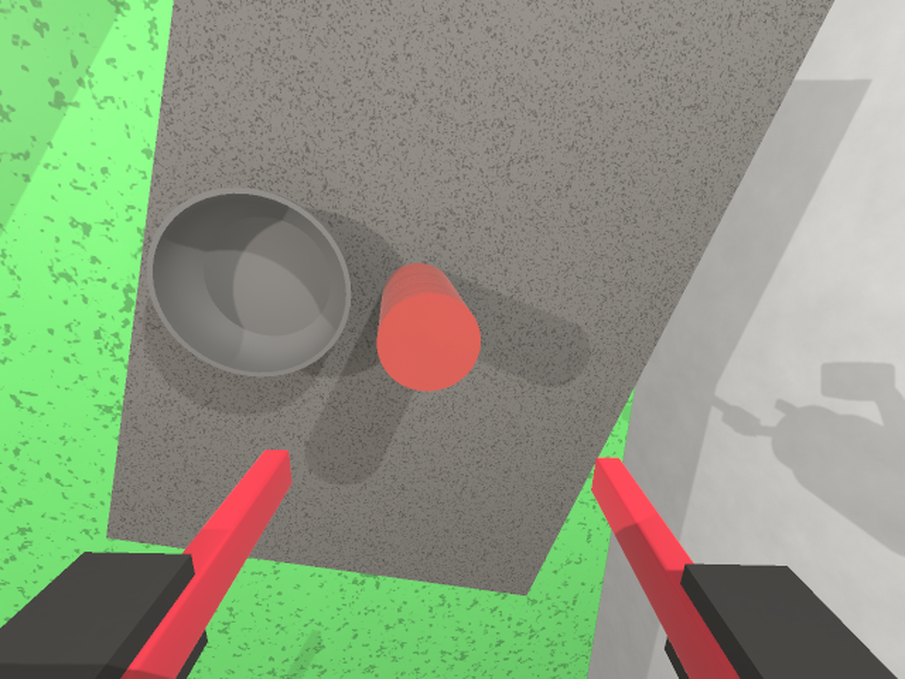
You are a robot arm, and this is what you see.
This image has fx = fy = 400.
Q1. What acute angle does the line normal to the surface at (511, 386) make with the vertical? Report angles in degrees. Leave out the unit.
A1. 0

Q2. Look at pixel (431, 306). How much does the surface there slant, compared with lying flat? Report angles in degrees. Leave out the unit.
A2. 0

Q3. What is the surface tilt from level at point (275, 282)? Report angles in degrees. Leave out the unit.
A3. 0

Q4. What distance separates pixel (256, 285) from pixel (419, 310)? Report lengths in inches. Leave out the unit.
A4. 4.8

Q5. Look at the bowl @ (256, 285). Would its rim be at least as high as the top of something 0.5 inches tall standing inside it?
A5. Yep.

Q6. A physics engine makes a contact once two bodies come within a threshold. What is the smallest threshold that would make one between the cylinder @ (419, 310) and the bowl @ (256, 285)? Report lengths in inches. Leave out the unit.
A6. 0.6

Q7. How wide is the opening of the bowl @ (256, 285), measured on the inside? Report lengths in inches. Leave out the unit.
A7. 3.8

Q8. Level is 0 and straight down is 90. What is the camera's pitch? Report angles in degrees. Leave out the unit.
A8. 69

